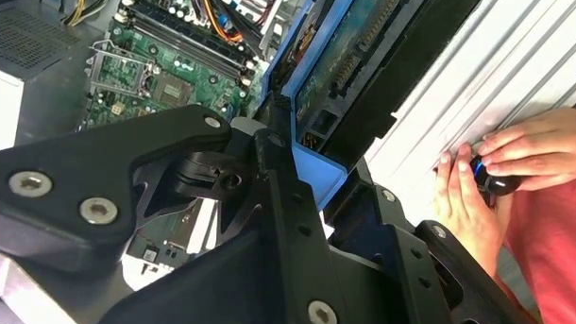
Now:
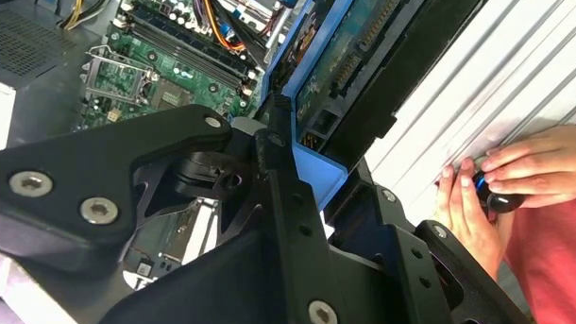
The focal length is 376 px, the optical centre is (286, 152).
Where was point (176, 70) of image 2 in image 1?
[176, 63]
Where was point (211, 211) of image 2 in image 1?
[214, 204]
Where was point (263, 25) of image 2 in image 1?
[259, 16]
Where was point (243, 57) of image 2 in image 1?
[241, 48]
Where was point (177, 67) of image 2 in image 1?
[177, 60]
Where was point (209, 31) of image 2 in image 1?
[207, 23]
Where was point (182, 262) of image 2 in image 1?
[187, 250]
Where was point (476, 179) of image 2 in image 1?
[473, 164]
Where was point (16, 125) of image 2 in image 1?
[24, 117]
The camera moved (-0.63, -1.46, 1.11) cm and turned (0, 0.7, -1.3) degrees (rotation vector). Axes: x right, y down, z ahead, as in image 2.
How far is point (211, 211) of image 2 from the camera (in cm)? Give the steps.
Match in image 1: (214, 204)
Lens distortion: small
Corrected for the turn = (214, 204) rotated by (0, -0.7, 1.3) degrees = (208, 202)
Disparity in y = 202 − 211 = -9 px, too small to triangulate
Estimated depth ≈ 52.9 cm
